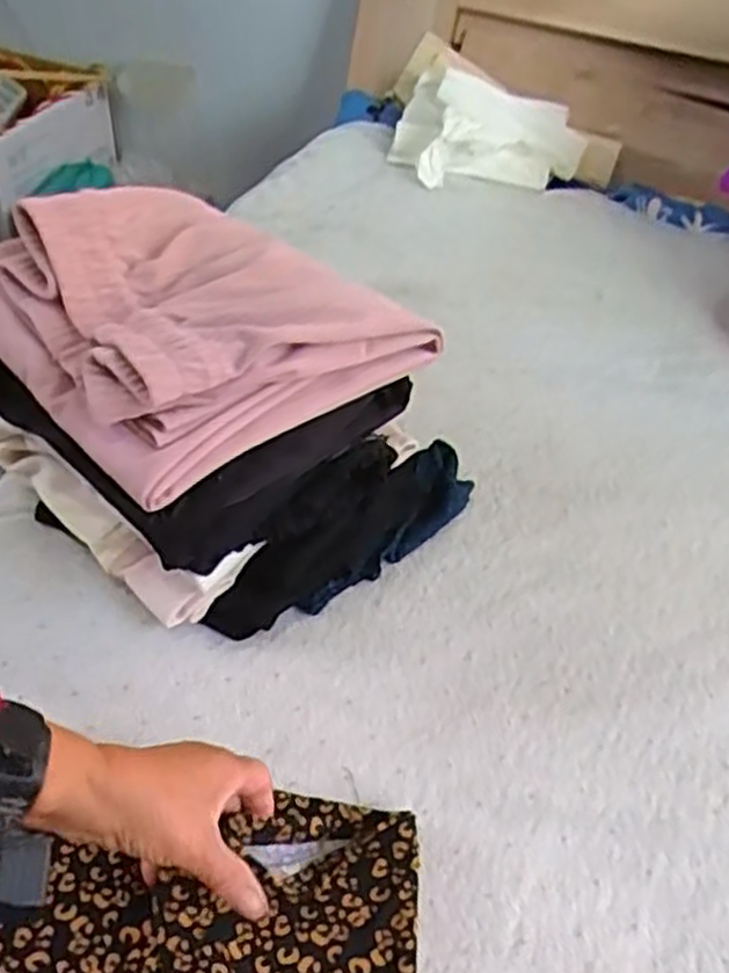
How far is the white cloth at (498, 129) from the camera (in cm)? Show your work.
Edges: (401, 114), (575, 174)
True span ≈ 23.5 cm
Span in the image = √((575 − 401)² + (174 − 114)²) = 184 px
Focal length ≈ 850 px
Distance from the camera = focal length × true span ÷ span in the image = 850 × 23.5 ÷ 184 = 108.6 cm
